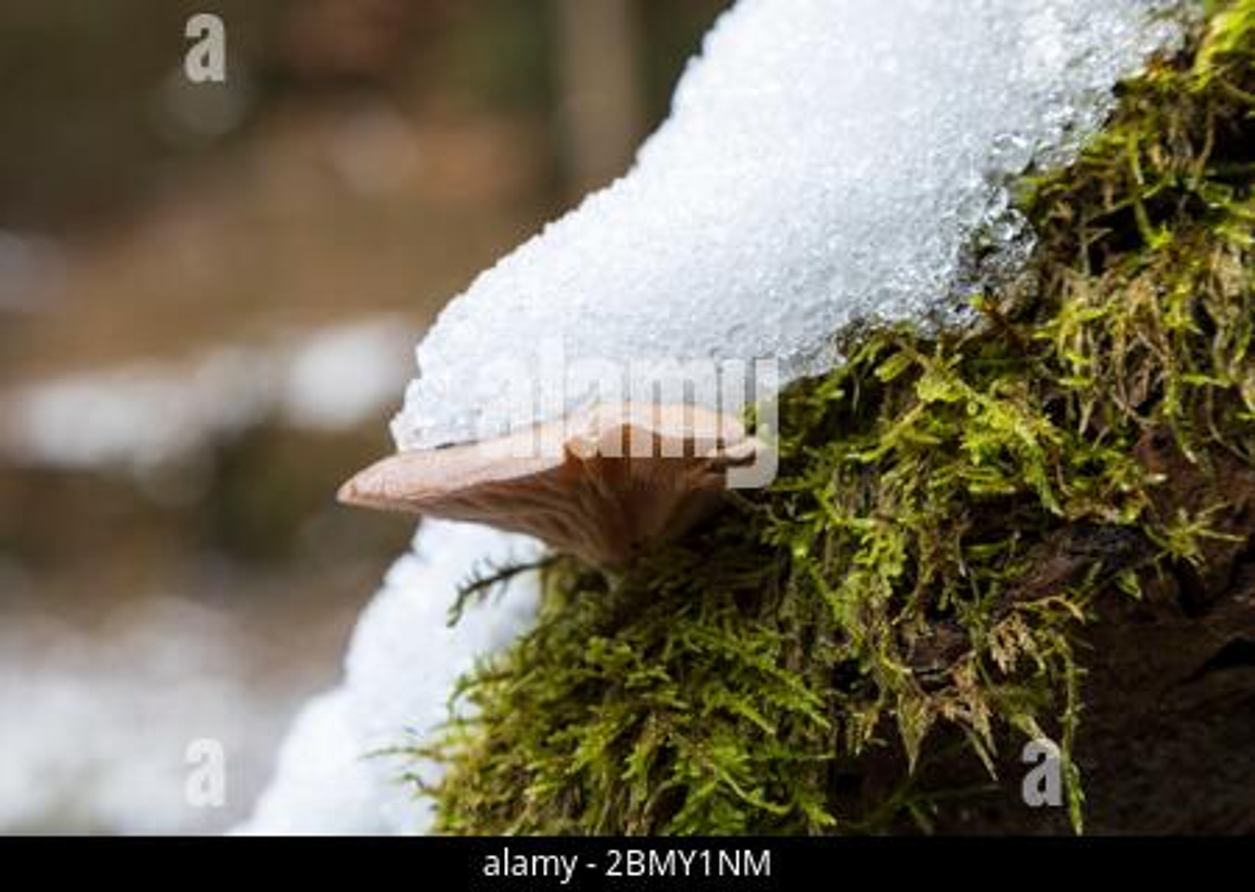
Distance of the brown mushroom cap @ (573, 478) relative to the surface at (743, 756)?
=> ~39 mm
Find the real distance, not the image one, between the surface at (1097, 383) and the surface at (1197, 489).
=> ~17 mm
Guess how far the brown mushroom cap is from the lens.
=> ~240 mm
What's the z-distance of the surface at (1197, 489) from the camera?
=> ~236 mm
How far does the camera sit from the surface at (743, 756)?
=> ~242 mm
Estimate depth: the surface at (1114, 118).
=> ~246 mm
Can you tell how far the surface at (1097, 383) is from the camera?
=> ~238 mm
